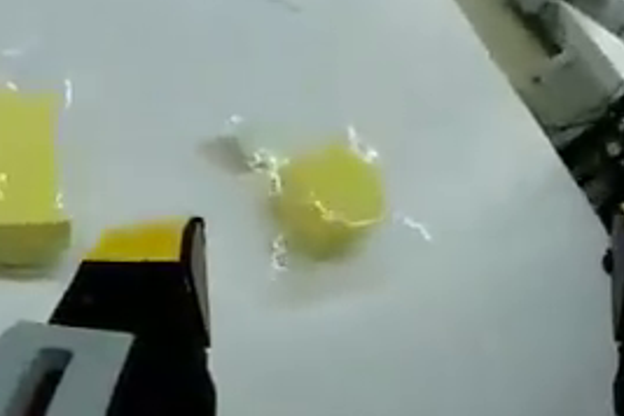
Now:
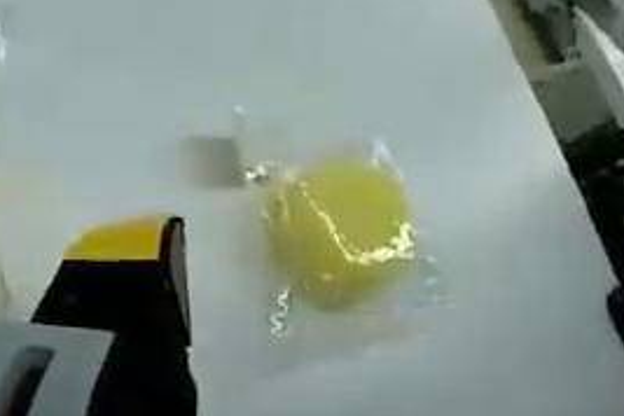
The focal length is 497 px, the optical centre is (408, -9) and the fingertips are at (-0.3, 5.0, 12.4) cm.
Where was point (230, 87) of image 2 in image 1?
[230, 101]
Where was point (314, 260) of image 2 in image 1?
[306, 222]
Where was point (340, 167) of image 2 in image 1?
[322, 153]
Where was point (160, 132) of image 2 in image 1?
[181, 137]
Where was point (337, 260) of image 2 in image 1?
[325, 224]
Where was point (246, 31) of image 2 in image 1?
[238, 59]
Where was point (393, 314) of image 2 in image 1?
[379, 262]
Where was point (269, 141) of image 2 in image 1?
[264, 135]
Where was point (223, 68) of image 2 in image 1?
[223, 88]
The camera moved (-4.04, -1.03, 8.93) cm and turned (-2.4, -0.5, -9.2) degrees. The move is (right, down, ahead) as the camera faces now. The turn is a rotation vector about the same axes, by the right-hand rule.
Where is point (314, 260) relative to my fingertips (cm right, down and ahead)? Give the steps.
Match in image 1: (306, 222)
Lens distortion: too large to triangulate
Depth by eye ≈ 21.4 cm
Right of the camera ≈ -4.6 cm
Down from the camera ≈ 13.1 cm
From the fingertips = (right, down, depth) - fingertips = (-4.6, 13.1, 21.4) - (-0.3, 5.0, 12.4) = (-4.3, 8.1, 9.0) cm
Would closing now pinch that exact spot? no
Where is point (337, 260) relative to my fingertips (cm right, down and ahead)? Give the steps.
Match in image 1: (325, 224)
Lens distortion: too large to triangulate
Depth by eye ≈ 21.1 cm
Right of the camera ≈ -3.4 cm
Down from the camera ≈ 12.9 cm
From the fingertips = (right, down, depth) - fingertips = (-3.4, 12.9, 21.1) - (-0.3, 5.0, 12.4) = (-3.1, 7.9, 8.7) cm
Would closing now pinch that exact spot? no
